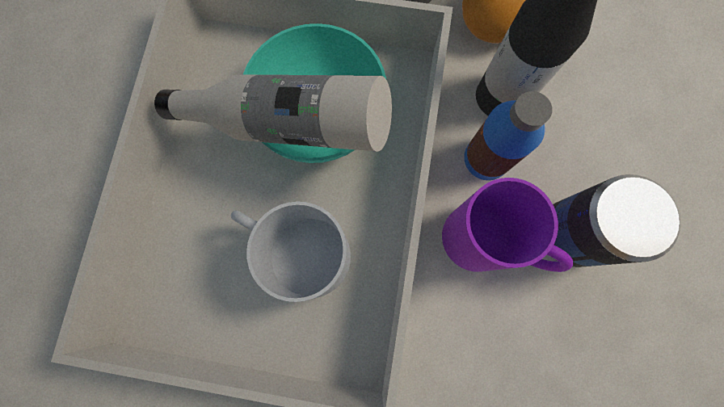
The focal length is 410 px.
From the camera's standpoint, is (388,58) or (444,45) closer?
(444,45)

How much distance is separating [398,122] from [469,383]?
29.0 cm

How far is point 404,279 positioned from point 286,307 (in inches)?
5.51

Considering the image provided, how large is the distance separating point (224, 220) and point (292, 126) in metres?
0.171

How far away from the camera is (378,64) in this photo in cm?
41.7

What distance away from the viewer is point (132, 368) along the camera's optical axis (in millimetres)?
351

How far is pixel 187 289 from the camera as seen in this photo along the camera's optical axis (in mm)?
434

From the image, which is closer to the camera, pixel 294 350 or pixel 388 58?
pixel 294 350

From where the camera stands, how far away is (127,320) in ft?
1.407

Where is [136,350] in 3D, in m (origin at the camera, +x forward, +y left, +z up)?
(0.412, 0.229, -0.149)

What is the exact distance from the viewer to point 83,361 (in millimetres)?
353

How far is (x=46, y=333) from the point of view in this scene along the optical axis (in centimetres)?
43.1

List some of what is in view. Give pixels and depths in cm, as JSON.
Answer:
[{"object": "mug", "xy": [296, 251], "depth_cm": 43.6}, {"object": "can", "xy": [617, 222], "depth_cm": 33.3}, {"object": "bottle", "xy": [289, 109], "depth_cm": 32.7}]

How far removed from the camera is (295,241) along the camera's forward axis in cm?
43.8

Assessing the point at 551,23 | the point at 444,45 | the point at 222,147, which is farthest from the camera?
the point at 222,147

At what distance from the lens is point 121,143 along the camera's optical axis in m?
0.391

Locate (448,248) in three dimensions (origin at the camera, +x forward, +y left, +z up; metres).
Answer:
(0.422, -0.089, -0.047)

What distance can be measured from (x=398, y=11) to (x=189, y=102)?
0.755ft
